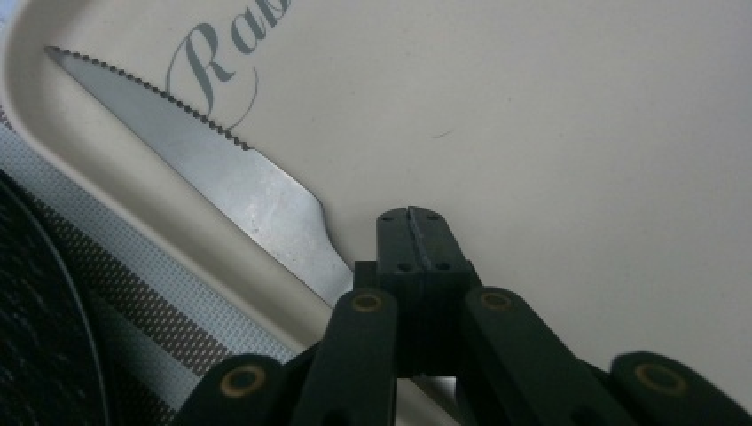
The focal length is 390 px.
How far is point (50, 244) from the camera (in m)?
0.094
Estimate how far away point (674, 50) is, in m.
0.122
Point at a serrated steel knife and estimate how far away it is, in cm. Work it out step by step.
Pixel: (220, 169)
Endpoints: (188, 179), (228, 134)
Span in pixels = √((228 - 188)² + (179 - 134)²) = 60 px
True span ≈ 1.8 cm
Depth = focal length · true span / span in pixels = 390 · 1.8 / 60 = 11.7 cm
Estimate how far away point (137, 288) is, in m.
0.115
